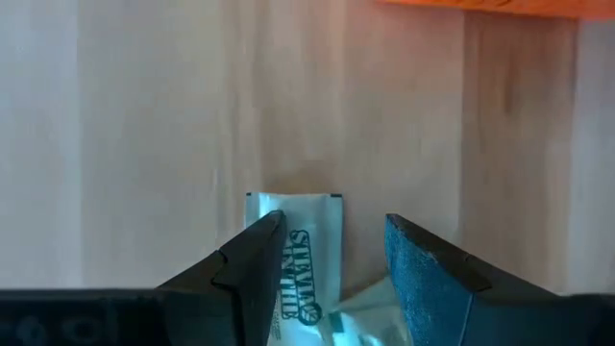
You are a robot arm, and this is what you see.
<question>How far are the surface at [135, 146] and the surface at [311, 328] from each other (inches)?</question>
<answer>3.5 in</answer>
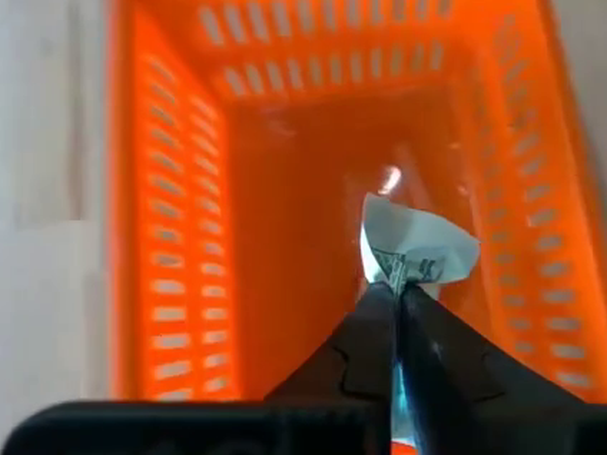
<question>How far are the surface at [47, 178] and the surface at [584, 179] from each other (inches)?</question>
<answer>7.2 in</answer>
